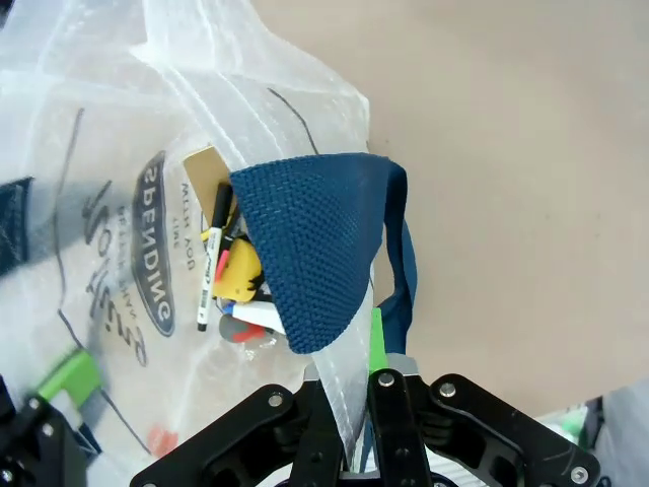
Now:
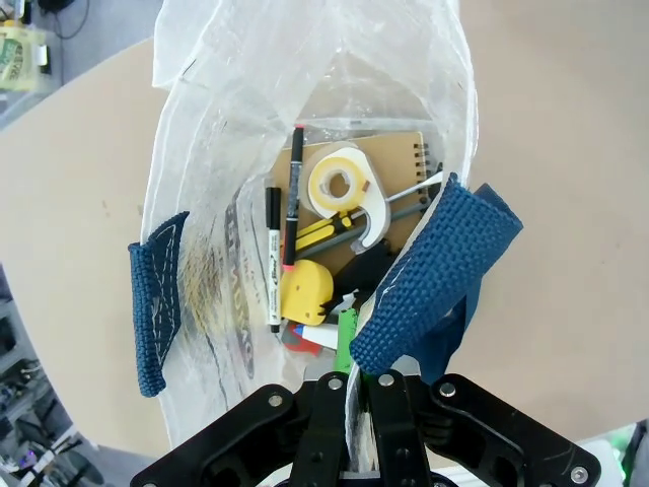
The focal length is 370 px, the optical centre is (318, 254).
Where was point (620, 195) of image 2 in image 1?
[546, 170]
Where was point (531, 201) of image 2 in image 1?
[452, 175]
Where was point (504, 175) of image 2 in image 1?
[424, 150]
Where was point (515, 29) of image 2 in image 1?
[440, 14]
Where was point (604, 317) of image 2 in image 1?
[535, 290]
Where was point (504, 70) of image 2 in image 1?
[426, 52]
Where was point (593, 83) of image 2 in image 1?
[518, 64]
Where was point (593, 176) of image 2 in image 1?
[517, 151]
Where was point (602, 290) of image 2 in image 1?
[531, 264]
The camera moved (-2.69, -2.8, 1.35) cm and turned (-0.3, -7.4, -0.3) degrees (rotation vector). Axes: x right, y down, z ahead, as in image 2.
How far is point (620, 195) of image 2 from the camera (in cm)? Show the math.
Same point in image 1: (546, 170)
Lens distortion: too large to triangulate
Depth ≈ 28.1 cm
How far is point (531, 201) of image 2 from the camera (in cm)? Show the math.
Same point in image 1: (452, 175)
Lens distortion: too large to triangulate
Depth ≈ 30.9 cm
